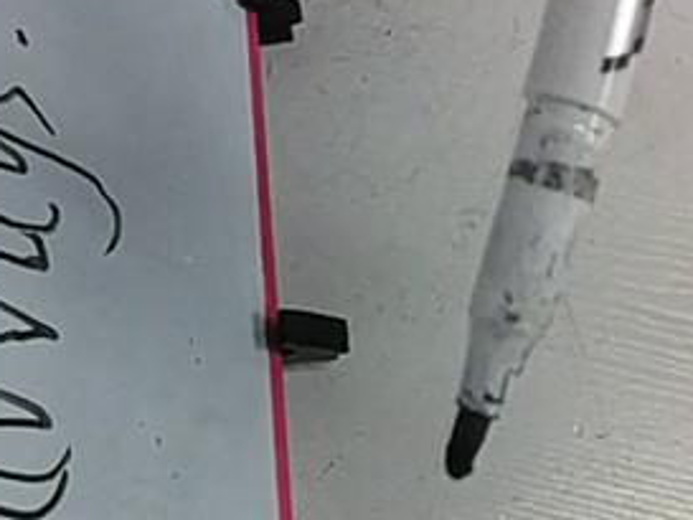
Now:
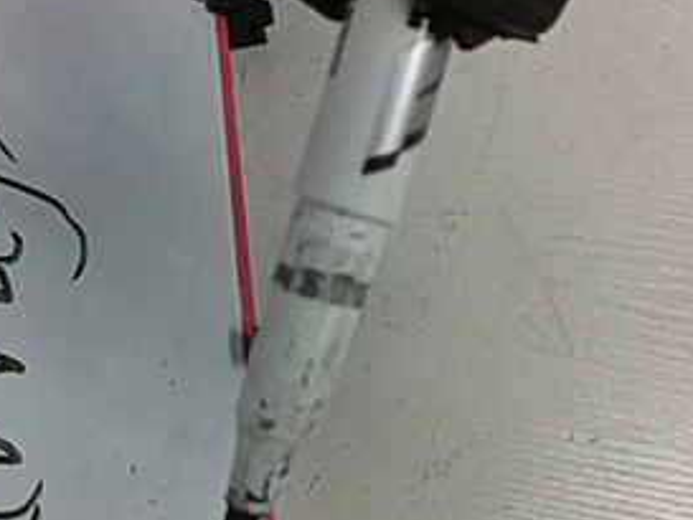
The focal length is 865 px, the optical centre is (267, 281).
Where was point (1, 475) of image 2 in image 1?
[31, 439]
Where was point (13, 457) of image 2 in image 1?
[44, 422]
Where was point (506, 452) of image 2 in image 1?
[516, 445]
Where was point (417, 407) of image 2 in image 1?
[431, 398]
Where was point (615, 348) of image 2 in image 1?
[624, 348]
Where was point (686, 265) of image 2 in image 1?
out of view
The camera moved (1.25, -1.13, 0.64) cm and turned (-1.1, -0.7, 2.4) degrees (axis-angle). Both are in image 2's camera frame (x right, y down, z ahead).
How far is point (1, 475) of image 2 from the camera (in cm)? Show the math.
Same point in image 1: (31, 439)
Lens distortion: too large to triangulate
Depth ~ 22.6 cm
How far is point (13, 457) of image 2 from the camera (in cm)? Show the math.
Same point in image 1: (44, 422)
Lens distortion: too large to triangulate
Depth ~ 23.0 cm
